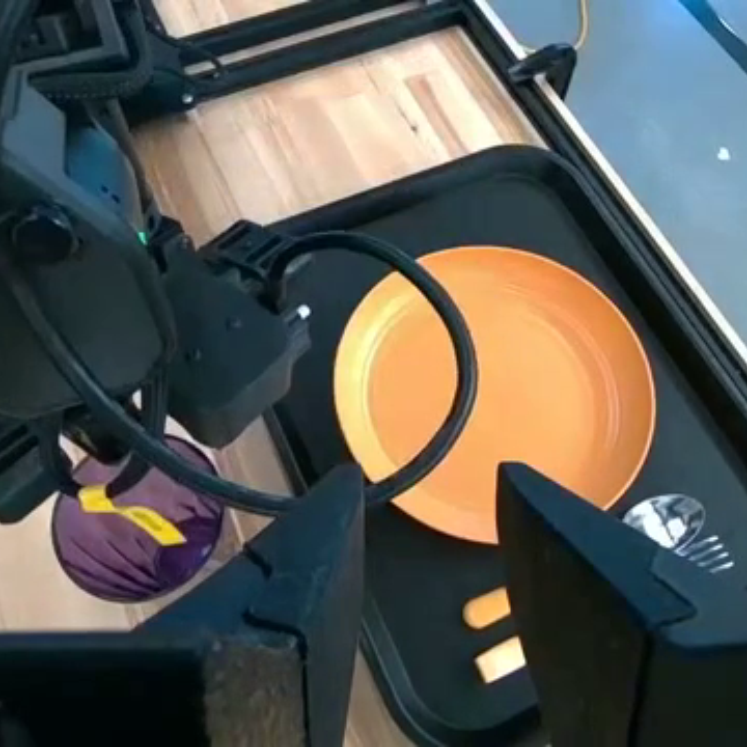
1. Relative to the gripper's current aim, how far over and up or down is the tan handle at (488, 609), in centimeters?
right: 7, down: 27
2. After going 70 cm forward, am I still short of the tan handle at (488, 609)? Answer yes or no.
no
